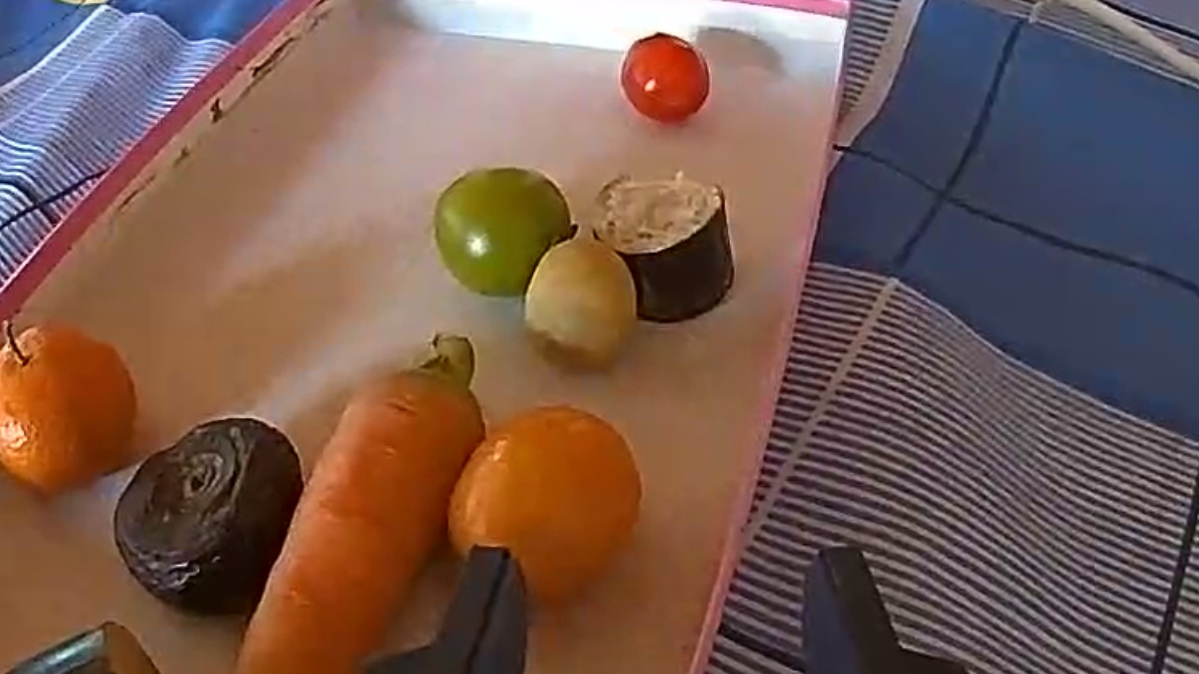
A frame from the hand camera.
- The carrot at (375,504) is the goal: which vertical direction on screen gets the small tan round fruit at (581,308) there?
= down
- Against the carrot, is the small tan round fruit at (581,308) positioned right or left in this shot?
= right
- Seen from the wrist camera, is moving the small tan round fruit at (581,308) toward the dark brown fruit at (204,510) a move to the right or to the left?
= left
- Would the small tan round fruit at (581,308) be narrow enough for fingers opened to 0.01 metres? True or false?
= False.
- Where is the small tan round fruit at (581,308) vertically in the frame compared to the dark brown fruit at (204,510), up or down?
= up
